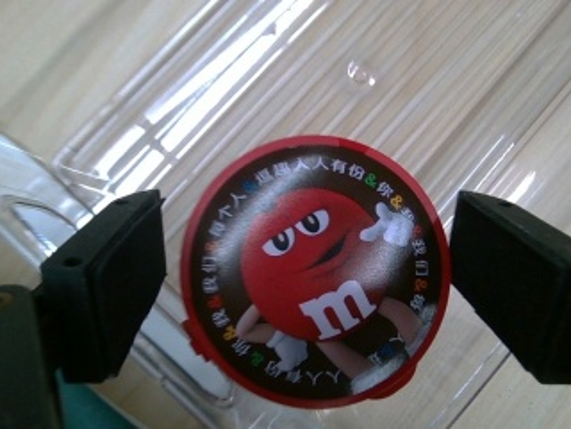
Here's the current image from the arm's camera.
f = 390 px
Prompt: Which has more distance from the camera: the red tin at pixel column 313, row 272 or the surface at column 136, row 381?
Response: The surface at column 136, row 381.

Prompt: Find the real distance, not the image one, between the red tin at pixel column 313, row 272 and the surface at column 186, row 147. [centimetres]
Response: 11.6 cm.

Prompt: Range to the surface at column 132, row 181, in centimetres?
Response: 17.3 cm.

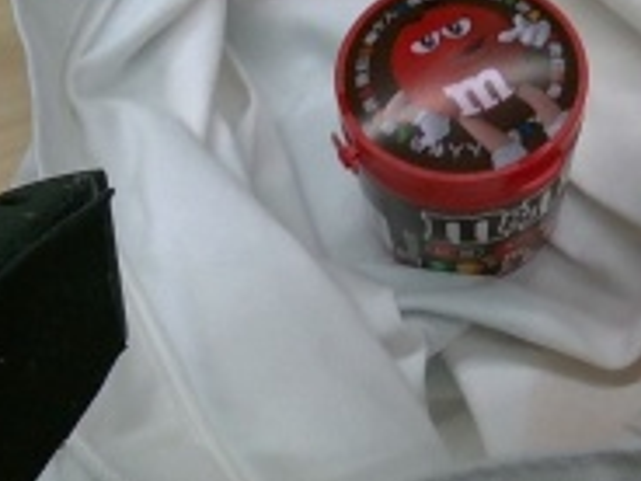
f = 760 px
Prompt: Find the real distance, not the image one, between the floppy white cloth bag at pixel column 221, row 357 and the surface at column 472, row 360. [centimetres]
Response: 7.0 cm.

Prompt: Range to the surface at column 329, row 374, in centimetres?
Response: 18.2 cm.

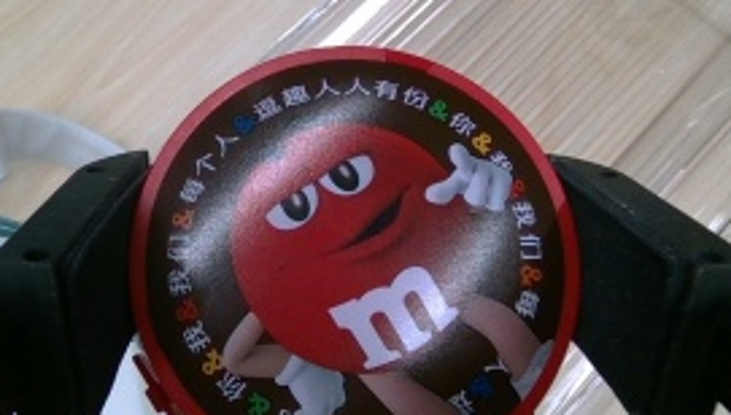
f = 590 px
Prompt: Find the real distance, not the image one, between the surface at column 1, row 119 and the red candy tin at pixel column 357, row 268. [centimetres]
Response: 21.1 cm.

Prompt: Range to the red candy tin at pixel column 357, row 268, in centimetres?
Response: 8.0 cm.

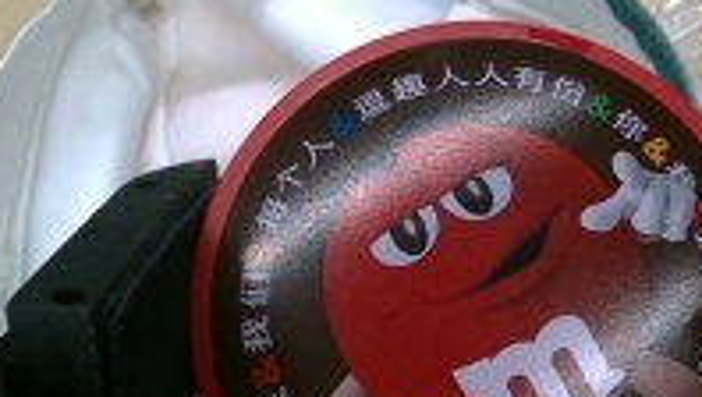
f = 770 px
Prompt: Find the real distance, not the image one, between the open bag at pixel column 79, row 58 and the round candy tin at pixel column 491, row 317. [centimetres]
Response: 22.3 cm.

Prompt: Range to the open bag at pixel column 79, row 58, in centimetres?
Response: 26.8 cm.

